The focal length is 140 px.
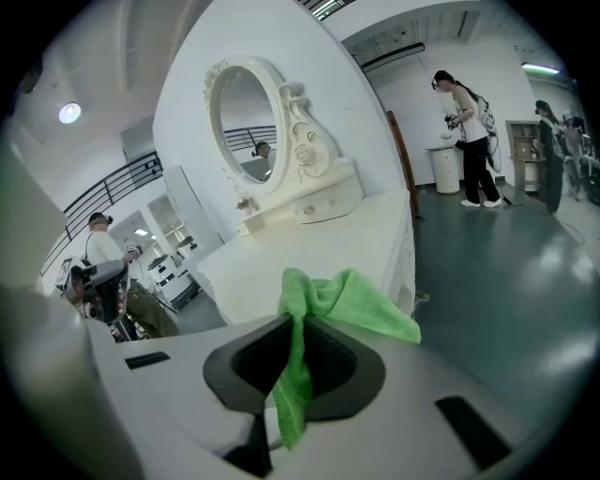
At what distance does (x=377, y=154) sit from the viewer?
31.2cm

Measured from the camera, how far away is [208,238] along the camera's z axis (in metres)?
1.696

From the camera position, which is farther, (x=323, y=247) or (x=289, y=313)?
(x=323, y=247)

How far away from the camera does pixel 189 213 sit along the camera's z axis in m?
1.528

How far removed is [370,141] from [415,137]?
104.89 inches

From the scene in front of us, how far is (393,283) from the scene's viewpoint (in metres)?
0.135

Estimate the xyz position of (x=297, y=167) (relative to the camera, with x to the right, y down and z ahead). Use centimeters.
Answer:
(-0.9, -26.2, 44.7)

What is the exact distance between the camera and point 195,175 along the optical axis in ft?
3.996

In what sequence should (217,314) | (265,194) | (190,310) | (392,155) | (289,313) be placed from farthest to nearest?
(190,310) → (217,314) → (265,194) → (392,155) → (289,313)

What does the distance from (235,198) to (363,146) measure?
2.593ft

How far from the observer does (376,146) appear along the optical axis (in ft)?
0.993

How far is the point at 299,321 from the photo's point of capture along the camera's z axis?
10.2cm

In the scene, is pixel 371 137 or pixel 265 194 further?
pixel 265 194

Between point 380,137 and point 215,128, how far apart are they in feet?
2.673

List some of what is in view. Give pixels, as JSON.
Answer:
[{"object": "distant person", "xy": [466, 142]}]

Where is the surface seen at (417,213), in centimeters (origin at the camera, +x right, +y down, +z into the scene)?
(149.4, -39.5, 148.0)

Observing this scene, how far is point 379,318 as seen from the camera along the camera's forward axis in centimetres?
10.4

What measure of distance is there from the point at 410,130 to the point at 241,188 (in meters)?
2.835
